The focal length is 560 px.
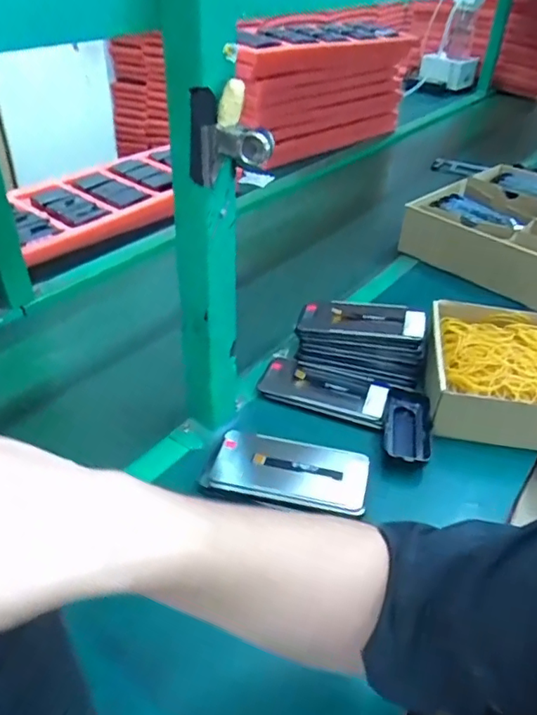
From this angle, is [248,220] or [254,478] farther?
[248,220]

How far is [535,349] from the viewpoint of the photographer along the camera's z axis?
0.684 meters

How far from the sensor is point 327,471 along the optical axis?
57.1 cm

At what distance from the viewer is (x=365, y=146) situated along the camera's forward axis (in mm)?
1450

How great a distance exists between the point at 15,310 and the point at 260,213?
697mm

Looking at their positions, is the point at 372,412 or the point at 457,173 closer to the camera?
the point at 372,412

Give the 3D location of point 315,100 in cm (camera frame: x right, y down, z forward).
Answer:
(11.2, -61.8, 134.1)

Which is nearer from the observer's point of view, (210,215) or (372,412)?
(210,215)

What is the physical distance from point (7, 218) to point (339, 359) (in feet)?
1.622

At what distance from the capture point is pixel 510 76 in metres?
2.161

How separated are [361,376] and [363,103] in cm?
107.1

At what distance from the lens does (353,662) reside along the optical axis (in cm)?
34.3

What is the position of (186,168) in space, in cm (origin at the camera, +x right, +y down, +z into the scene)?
(-6.8, -15.7, 46.5)

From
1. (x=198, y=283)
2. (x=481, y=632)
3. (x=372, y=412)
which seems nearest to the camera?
(x=481, y=632)

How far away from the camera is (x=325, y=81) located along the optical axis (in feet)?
4.167

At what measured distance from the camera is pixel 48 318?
82.6cm

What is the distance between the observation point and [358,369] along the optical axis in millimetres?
725

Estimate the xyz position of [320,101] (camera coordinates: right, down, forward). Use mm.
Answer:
(129, -631, 1376)

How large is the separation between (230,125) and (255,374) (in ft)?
1.223

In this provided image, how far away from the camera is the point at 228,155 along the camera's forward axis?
449 mm

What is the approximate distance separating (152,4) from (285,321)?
720 millimetres

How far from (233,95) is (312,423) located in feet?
1.242

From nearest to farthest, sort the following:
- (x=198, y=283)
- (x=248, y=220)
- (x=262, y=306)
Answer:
(x=198, y=283)
(x=262, y=306)
(x=248, y=220)
